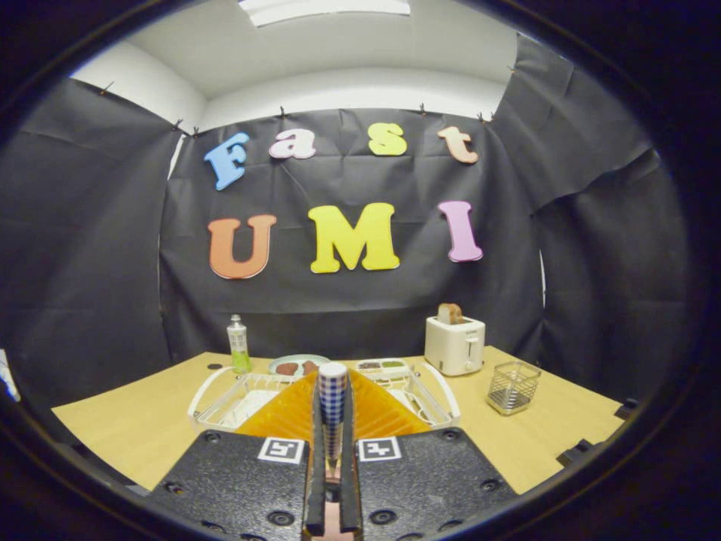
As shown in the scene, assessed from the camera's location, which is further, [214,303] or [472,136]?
[472,136]

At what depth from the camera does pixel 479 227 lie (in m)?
0.957

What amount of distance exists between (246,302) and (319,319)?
29.9cm

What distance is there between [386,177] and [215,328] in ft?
3.370

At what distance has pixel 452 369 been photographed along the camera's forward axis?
22.31 inches

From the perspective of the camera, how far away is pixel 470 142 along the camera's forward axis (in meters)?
1.022

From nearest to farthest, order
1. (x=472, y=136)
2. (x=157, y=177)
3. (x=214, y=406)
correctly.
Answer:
1. (x=214, y=406)
2. (x=157, y=177)
3. (x=472, y=136)

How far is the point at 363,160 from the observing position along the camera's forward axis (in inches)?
38.75

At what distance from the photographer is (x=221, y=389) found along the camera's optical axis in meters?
0.464

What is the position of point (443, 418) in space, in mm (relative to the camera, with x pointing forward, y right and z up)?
(308, 146, -274)

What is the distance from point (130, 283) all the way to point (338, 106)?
1.415m

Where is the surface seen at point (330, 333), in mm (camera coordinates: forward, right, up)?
(875, -108, -269)

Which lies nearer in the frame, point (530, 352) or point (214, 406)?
point (214, 406)

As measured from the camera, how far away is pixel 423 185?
989 mm

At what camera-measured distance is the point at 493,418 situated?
0.309m

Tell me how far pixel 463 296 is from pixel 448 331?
37.4 centimetres

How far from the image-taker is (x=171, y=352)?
77.6 centimetres

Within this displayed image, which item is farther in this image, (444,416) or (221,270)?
(221,270)

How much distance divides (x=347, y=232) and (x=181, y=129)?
46.72 inches

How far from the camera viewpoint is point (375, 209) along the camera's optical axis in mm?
959

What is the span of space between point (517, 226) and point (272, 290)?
1135 mm

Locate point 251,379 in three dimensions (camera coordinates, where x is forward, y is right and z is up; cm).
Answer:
(46.7, -24.7, -29.1)

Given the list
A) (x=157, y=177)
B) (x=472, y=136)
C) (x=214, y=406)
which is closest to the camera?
(x=214, y=406)
